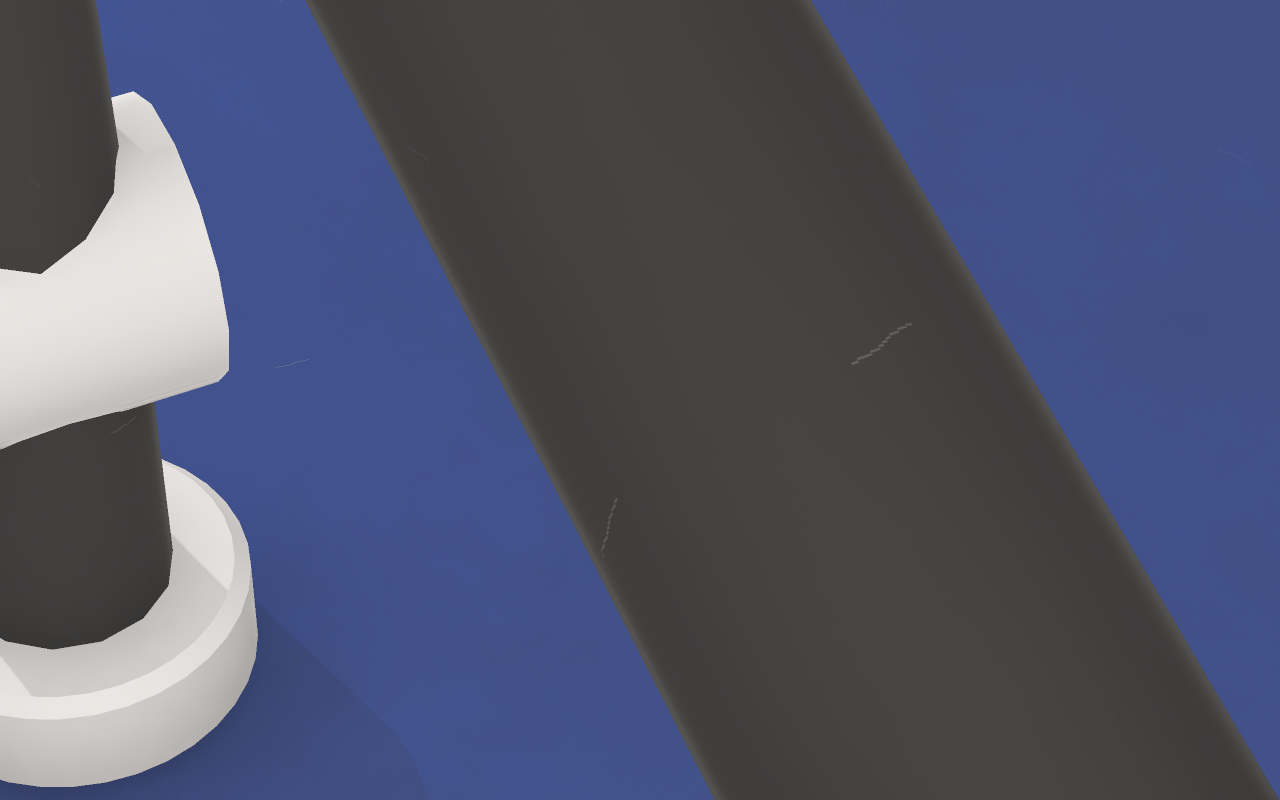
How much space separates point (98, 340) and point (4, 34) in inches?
3.29

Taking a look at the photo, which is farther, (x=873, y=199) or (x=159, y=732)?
(x=159, y=732)

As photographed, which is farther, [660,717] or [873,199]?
[660,717]

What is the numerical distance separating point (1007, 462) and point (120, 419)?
0.483m

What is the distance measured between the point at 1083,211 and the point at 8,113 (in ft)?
1.312

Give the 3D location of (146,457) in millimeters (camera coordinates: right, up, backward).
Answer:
(-123, -14, -863)

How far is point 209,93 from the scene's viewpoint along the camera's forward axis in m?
1.095

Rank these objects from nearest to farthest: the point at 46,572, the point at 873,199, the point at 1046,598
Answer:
1. the point at 1046,598
2. the point at 873,199
3. the point at 46,572

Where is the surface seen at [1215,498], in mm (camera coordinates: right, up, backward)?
(162, -28, -975)

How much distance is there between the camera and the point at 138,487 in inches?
34.03

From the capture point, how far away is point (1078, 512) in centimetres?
39.1

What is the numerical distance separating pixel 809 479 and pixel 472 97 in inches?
2.60

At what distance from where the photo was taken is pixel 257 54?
3.637ft

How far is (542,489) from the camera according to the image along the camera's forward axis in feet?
3.196

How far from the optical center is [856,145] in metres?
0.410

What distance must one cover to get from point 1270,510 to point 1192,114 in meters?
0.171

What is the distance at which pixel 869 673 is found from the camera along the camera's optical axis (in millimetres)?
376

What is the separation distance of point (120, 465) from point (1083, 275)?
0.325 m

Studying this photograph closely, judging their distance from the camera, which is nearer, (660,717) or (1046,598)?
(1046,598)

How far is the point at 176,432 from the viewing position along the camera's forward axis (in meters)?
0.988

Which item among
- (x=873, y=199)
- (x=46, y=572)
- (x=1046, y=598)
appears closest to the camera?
(x=1046, y=598)

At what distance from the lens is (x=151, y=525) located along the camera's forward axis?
87.9 cm

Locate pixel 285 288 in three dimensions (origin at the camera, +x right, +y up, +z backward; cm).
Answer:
(-10.5, 3.3, -103.1)
